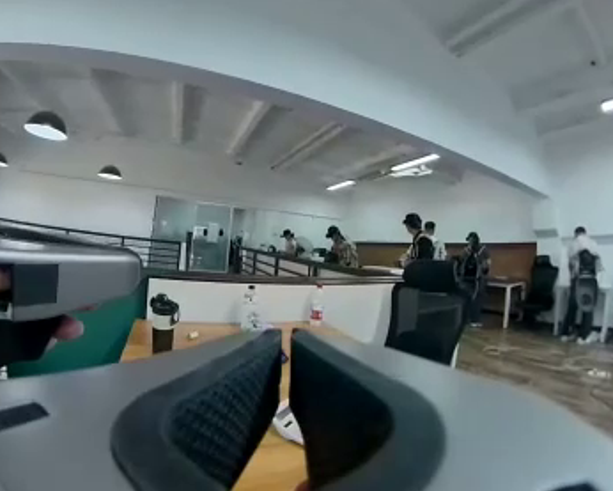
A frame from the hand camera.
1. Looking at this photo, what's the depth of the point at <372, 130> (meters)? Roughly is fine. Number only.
1.9
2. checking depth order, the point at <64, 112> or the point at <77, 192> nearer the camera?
point at <64, 112>
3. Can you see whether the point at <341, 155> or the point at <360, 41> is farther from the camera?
point at <341, 155>
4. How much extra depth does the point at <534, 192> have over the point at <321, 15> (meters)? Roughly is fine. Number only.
1.6
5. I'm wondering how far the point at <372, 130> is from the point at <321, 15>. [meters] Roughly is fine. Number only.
1.0
